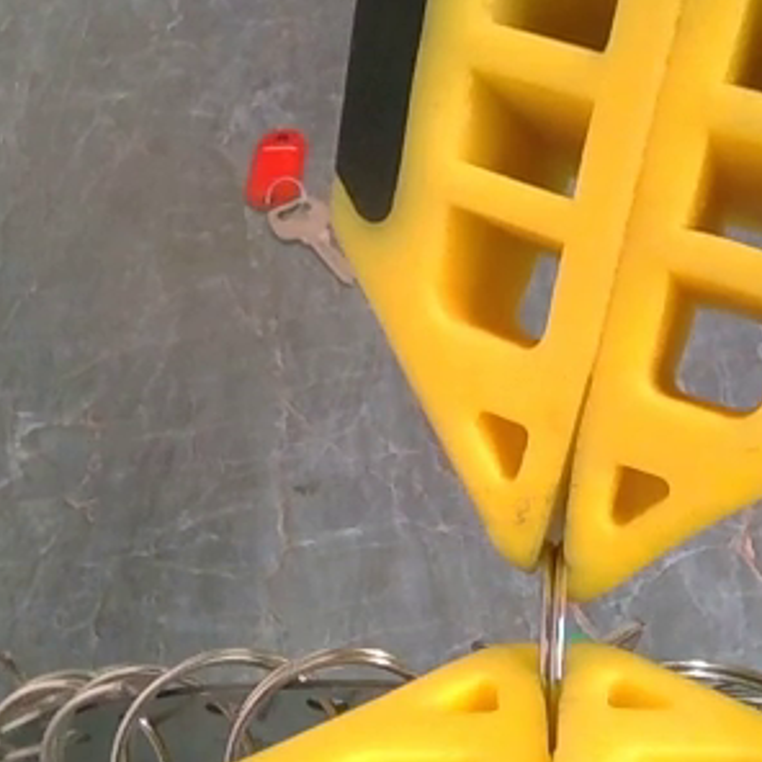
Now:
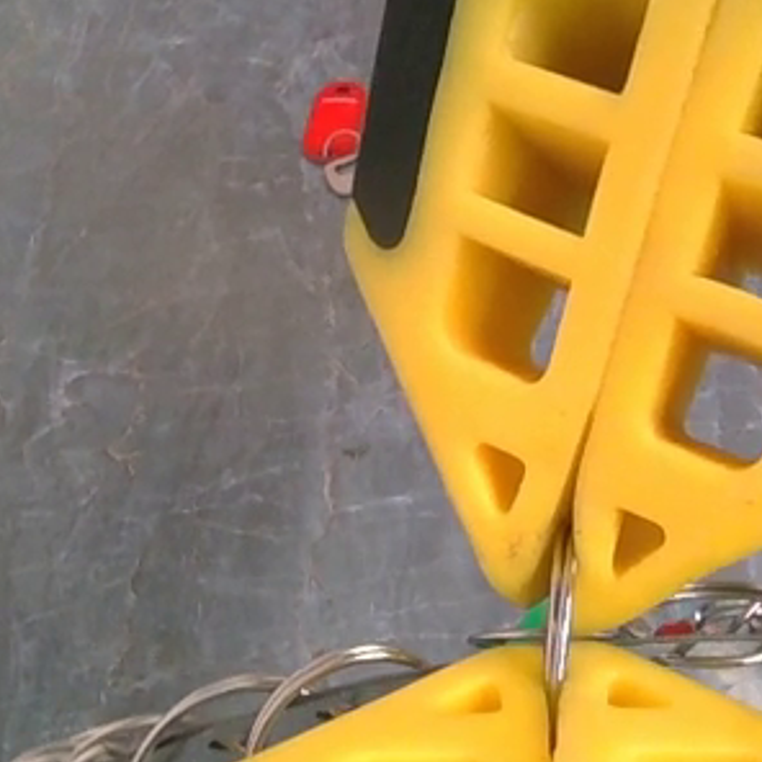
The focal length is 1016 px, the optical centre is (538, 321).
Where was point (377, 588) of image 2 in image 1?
[331, 618]
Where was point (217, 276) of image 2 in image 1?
[167, 325]
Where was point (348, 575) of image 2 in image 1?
[304, 607]
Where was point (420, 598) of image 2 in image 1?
[373, 625]
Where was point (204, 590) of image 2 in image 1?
[165, 629]
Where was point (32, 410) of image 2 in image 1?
out of view
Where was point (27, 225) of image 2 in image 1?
out of view
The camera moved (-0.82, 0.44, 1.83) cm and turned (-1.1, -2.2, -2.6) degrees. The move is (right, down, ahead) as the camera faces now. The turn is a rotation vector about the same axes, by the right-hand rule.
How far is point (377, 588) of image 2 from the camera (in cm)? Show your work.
In image 1: (331, 618)
Lens distortion: small
With the camera's turn undone = (331, 618) rotated by (1.1, 2.2, 2.6) degrees = (360, 586)
Shift in x = 360 − 377 = -17 px
Pixels from centre = 360 − 538 = -178 px
Depth = (focal length × move right − pixels from centre × move ahead) ÷ shift = (1016 × (-0.82) − (-178) × 1.83) ÷ (-17) = (-833.12 − (-325.74)) ÷ (-17) = -507.38 ÷ (-17) = 29.8 cm
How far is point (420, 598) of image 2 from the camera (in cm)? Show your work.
In image 1: (373, 625)
Lens distortion: small
With the camera's turn undone = (373, 625) rotated by (1.1, 2.2, 2.6) degrees = (401, 595)
Shift in x = 401 − 420 = -19 px
Pixels from centre = 401 − 538 = -137 px
Depth = (focal length × move right − pixels from centre × move ahead) ÷ shift = (1016 × (-0.82) − (-137) × 1.83) ÷ (-19) = (-833.12 − (-250.71)) ÷ (-19) = -582.41 ÷ (-19) = 30.7 cm
